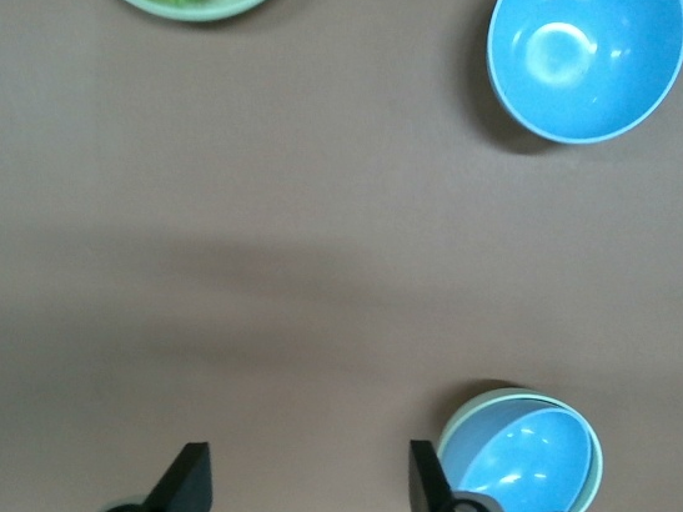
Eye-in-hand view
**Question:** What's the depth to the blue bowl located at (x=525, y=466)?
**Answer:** 402 millimetres.

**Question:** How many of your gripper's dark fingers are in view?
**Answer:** Two dark gripper fingers are in view.

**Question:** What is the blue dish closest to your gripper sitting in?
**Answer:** A pale green bowl

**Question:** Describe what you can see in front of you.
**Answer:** I'm looking down at a plain greyish-beige surface with a few rounded dishes near its edges and soft shadows across it. The dishes are blue and pale green, and one at the top is mostly out of view. The dark tips of my gripper show along the bottom edge.

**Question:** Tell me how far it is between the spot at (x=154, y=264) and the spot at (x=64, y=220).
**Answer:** 84 millimetres.

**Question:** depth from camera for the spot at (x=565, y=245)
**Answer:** 408 millimetres.

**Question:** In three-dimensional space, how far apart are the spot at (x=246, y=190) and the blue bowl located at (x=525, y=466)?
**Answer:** 331 millimetres.

